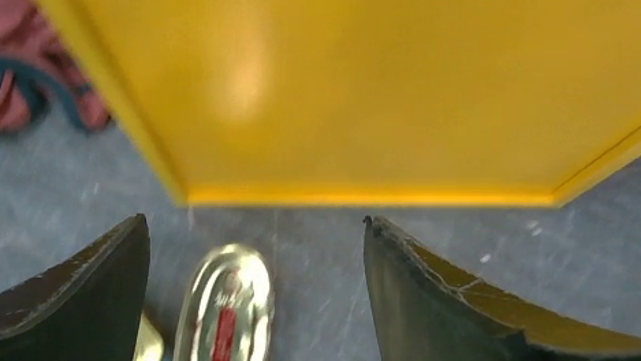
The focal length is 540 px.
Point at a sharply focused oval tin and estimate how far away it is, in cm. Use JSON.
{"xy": [223, 334], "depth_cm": 41.7}
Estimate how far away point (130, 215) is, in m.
0.499
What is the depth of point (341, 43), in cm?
26.1
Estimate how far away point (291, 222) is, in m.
0.487
